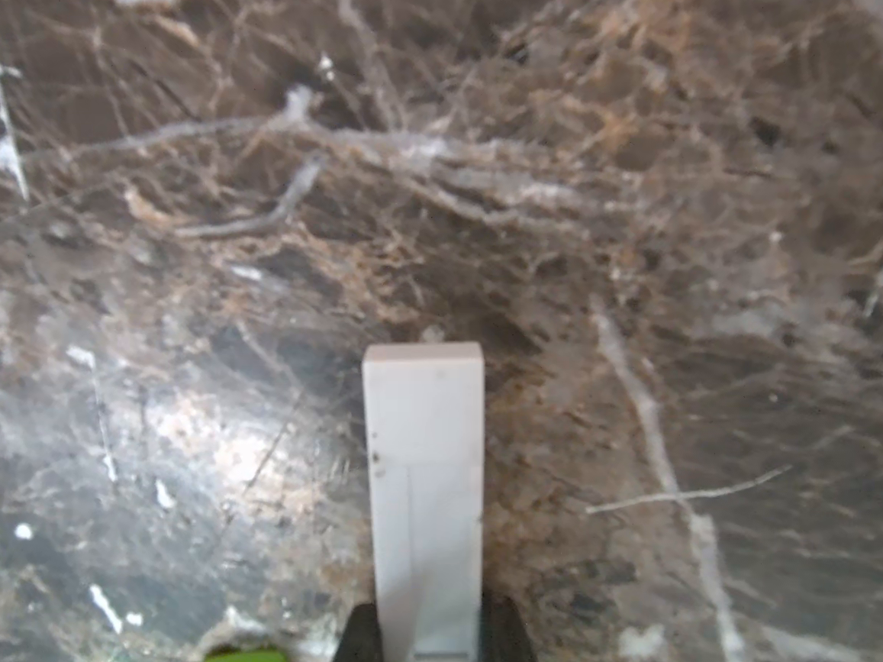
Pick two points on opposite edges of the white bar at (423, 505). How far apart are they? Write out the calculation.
True size ≈ 1.7 cm
Edge pixels: (371, 507), (481, 503)
Apparent size = √((481 - 371)² + (507 - 503)²) = 110 px
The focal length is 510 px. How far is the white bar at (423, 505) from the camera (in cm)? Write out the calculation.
Depth = focal length · true size / apparent size = 510 · 1.7 / 110 = 7.9 cm
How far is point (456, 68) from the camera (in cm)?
7.7
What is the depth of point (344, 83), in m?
0.078
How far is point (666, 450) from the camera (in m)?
0.089
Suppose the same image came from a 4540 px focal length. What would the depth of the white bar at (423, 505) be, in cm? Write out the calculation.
Depth = focal length · true size / apparent size = 4540 · 1.7 / 110 = 70.2 cm
